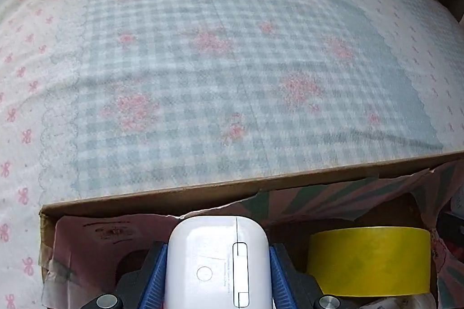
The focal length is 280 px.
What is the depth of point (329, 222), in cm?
22.3
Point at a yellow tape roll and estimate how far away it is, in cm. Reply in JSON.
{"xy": [385, 261], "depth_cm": 13.6}
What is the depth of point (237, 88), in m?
0.261
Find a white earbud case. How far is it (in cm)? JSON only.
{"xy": [217, 297], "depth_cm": 8.9}
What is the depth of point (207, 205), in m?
0.132
